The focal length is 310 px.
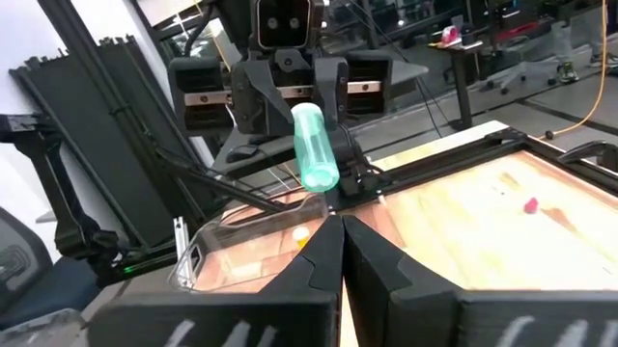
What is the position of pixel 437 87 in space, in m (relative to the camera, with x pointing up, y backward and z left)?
(0.976, -3.539, -1.388)

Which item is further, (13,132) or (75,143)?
(75,143)

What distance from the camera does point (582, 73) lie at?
9.878 ft

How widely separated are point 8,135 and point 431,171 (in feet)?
2.718

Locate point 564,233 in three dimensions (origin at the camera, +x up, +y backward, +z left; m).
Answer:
(-0.085, -0.430, -0.346)

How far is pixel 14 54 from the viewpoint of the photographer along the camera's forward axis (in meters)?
2.481

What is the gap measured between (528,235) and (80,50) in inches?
30.89

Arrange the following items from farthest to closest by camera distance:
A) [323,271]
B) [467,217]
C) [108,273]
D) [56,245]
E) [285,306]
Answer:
[108,273], [56,245], [467,217], [323,271], [285,306]

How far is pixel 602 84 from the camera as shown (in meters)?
2.682

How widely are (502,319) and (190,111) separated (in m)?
0.253

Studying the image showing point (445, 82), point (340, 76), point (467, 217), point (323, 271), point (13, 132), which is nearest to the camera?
point (323, 271)

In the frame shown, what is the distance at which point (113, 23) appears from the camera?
9.737 feet

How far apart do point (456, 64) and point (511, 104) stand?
912 millimetres

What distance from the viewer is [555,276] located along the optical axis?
0.381 m

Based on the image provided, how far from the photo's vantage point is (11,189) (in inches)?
73.04

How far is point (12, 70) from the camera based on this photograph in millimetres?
2401

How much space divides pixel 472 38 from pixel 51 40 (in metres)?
3.508

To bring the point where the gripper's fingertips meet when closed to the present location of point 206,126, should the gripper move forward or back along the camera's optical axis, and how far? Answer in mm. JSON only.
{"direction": "forward", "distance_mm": 143}

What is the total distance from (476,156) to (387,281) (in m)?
0.683

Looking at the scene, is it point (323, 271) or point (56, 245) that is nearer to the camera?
point (323, 271)

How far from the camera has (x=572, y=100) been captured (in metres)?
2.616

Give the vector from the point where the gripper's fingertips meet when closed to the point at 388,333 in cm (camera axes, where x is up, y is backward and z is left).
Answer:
(-1.2, 5.1, -0.3)

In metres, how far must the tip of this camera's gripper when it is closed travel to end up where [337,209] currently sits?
0.564

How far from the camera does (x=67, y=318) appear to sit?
1423 mm

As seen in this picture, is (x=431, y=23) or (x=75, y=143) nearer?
(x=75, y=143)

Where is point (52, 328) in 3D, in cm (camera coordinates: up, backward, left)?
(-72.7, -144.7, 123.1)

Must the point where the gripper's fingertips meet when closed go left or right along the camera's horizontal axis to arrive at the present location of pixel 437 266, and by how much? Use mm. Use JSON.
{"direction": "right", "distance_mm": 169}
